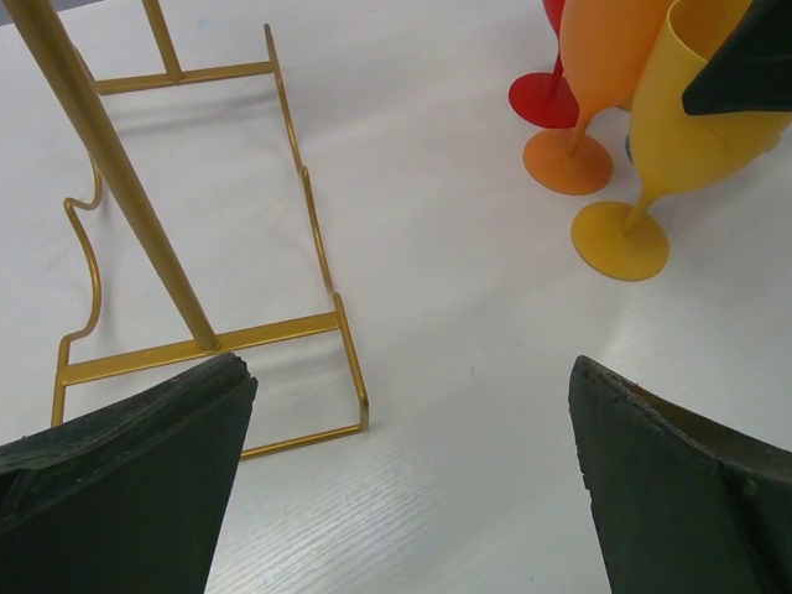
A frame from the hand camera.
From the end effector fingertips to the gold rack @ 76,87 it is 11.9cm.
